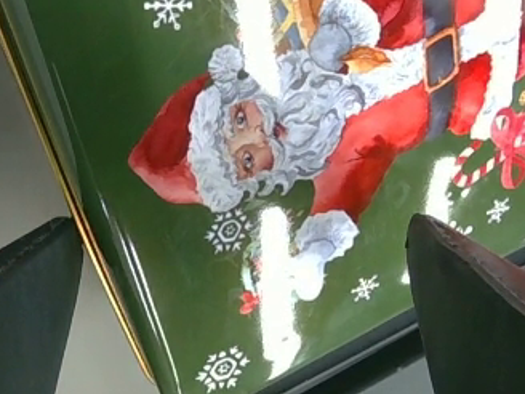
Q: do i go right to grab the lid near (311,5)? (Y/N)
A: Y.
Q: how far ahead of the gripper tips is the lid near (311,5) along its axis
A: Around 4.9 centimeters to go.
